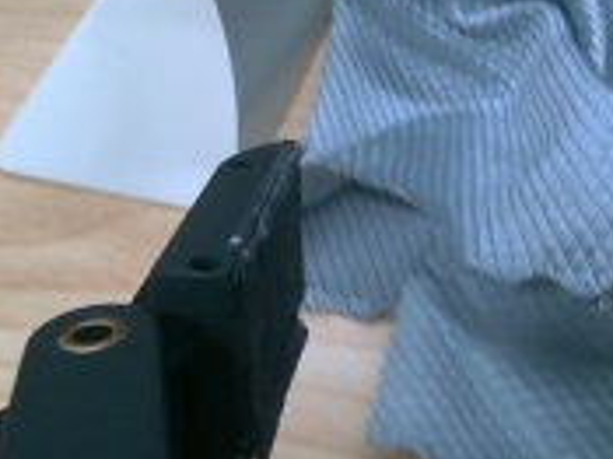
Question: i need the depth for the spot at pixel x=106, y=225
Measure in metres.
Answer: 0.211 m

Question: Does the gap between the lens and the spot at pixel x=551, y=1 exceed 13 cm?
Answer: yep

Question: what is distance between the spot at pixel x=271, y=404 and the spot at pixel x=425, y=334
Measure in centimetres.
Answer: 6.8 cm

